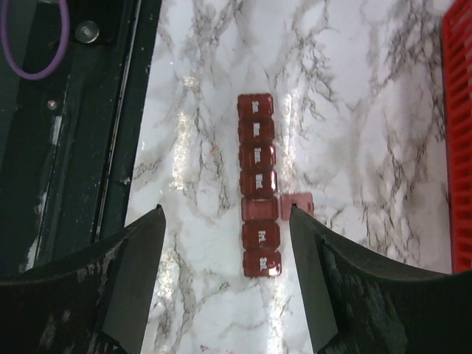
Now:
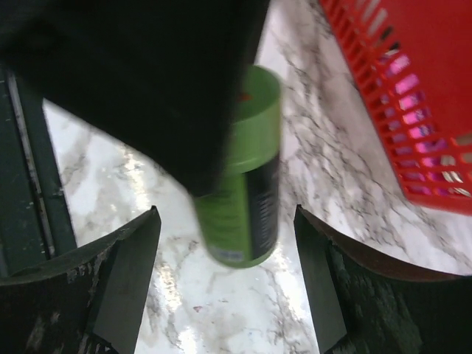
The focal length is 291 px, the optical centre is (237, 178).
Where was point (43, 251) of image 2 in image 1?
[91, 230]
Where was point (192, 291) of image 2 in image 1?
[206, 330]
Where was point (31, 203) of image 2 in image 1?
[99, 182]
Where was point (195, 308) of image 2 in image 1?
[201, 347]
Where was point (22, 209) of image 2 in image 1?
[89, 185]
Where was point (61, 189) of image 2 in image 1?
[129, 179]
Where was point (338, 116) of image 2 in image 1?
[417, 224]
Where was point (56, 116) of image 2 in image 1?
[153, 113]
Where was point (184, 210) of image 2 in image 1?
[230, 250]
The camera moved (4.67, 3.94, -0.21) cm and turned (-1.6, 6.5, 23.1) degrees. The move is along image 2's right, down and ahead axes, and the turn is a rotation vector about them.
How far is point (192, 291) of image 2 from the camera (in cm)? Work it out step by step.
Match in image 1: (206, 330)
Lens distortion: small
Corrected for the turn = (206, 330) rotated by (1.6, -6.5, -23.1) degrees = (234, 327)
Shift in x = 234 - 192 = 42 px
Pixels from centre = 234 - 237 = -3 px
Depth = (focal length * move right - pixels from centre * move ahead) / shift = (291 * 4.67 - (-3) * (-0.21)) / 42 = (1358.97 - 0.63) / 42 = 1358.34 / 42 = 32.3 cm
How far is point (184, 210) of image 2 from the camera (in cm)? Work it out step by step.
Match in image 1: (230, 250)
Lens distortion: small
Corrected for the turn = (230, 250) rotated by (1.6, -6.5, -23.1) degrees = (225, 245)
Shift in x = 225 - 184 = 41 px
Pixels from centre = 225 - 237 = -12 px
Depth = (focal length * move right - pixels from centre * move ahead) / shift = (291 * 4.67 - (-12) * (-0.21)) / 41 = (1358.97 - 2.52) / 41 = 1356.45 / 41 = 33.1 cm
